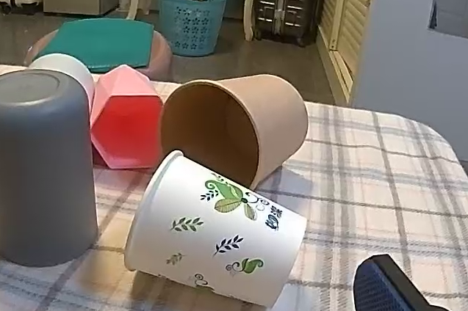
- If I crop a thin strip at a time from the right side, which of the white cup at (x=203, y=230) or the grey cup at (x=27, y=117) stays in the picture longer?
- The grey cup
- If both were the same real size, which would look smaller in the photo: the brown paper cup at (x=206, y=117) or the white cup at (x=203, y=230)?
- The brown paper cup
- Passing an item from the spot of the white cup at (x=203, y=230) to the spot of the grey cup at (x=27, y=117), which image direction does it move: left or right?
- Left
- When rendering a z-buffer whose values increase with distance from the camera, which has the larger value, the grey cup at (x=27, y=117) or the brown paper cup at (x=206, y=117)?
- The brown paper cup
- Sorting by position in the frame with the lowest in the image listed first, which of the white cup at (x=203, y=230) or the grey cup at (x=27, y=117) comes first?
- The white cup
